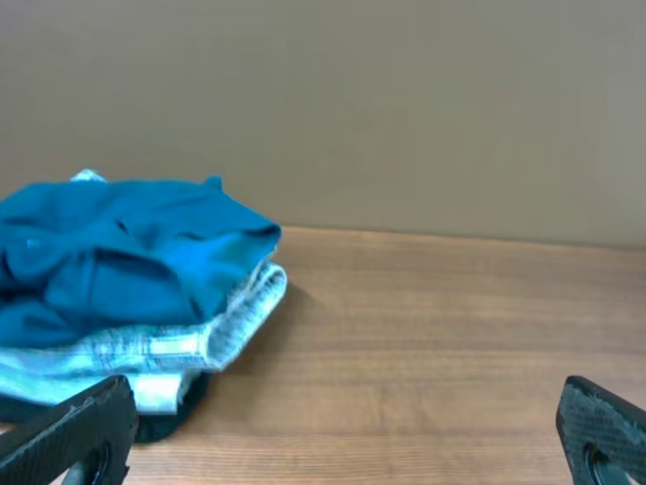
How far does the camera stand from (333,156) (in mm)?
579

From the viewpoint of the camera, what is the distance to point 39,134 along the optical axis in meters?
0.559

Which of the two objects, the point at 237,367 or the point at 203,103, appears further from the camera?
the point at 203,103

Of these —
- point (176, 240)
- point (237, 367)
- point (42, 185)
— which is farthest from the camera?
point (42, 185)

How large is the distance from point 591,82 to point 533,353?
1.135ft

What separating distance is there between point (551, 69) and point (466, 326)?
0.331 metres

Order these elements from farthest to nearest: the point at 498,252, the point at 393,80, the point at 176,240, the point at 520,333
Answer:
the point at 498,252
the point at 393,80
the point at 520,333
the point at 176,240

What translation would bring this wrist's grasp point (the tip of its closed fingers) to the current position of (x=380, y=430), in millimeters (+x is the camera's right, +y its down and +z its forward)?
(44, 126, 274)

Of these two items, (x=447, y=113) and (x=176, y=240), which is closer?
(x=176, y=240)

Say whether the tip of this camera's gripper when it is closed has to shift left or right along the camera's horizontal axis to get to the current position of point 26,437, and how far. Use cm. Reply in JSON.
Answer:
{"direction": "left", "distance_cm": 5.0}

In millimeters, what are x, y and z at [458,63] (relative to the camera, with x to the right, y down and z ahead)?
(162, -214, 513)

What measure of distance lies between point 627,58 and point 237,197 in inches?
20.77

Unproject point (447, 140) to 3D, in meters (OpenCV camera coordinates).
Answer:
(0.165, -0.134, 0.567)

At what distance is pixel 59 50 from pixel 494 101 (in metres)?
0.513

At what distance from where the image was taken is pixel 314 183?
60.1 centimetres

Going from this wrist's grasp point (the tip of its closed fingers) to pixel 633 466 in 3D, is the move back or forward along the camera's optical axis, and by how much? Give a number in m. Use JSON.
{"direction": "back", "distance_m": 0.027}

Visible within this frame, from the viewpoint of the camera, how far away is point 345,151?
1.885 ft

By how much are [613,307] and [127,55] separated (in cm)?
66.6

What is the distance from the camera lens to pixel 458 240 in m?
0.645

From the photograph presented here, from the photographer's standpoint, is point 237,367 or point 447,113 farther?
point 447,113

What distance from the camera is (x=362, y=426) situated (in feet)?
1.216

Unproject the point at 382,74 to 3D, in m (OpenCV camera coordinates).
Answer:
(0.072, -0.201, 0.519)

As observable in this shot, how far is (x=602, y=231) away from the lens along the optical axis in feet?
2.147

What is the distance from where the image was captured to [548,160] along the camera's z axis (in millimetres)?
586

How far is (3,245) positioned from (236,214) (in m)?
0.188

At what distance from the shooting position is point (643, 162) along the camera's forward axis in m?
0.590

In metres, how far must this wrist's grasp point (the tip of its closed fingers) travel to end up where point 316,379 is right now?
0.329
